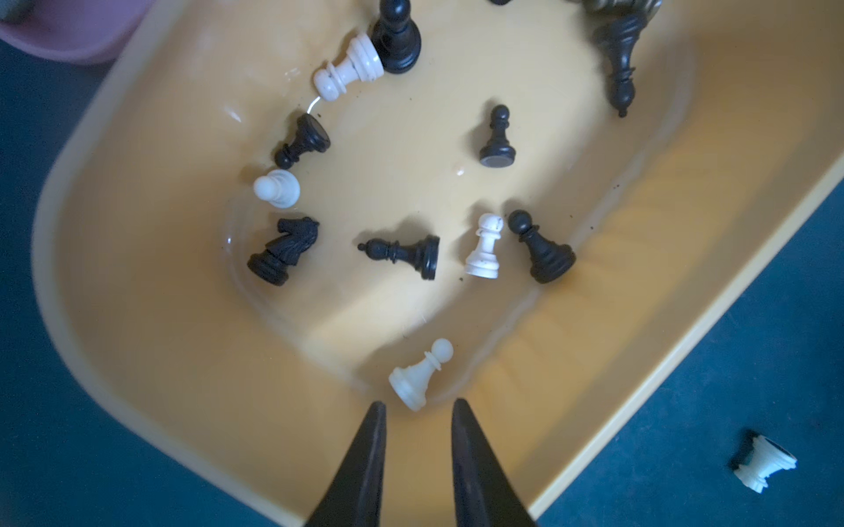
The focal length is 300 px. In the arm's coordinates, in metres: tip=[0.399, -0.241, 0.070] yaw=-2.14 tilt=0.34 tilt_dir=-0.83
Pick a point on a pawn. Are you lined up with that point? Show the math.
Pawn: at (409, 379)
Where the gripper would land: (408, 347)
Gap right in the picture ≈ 0.000 m
Gap up in the picture ≈ -0.011 m
Picture right, in the arm's axes = (cos(yaw), sin(yaw)) = (cos(-2.14), sin(-2.14)) = (-0.539, -0.842)
Picture up, in the arm's axes = (-sin(yaw), cos(yaw)) = (0.842, -0.539)
Move = gap right × picture right + gap up × picture up = 0.000 × (-0.539, -0.842) + (-0.011) × (0.842, -0.539) = (-0.009, 0.006) m
New position = tip + move = (0.399, -0.241) + (-0.009, 0.006) = (0.390, -0.235) m
Length of the move = √((-0.009)² + 0.006²) = 0.011 m
Lined up (within 0.02 m)? 0.011 < 0.02, so yes
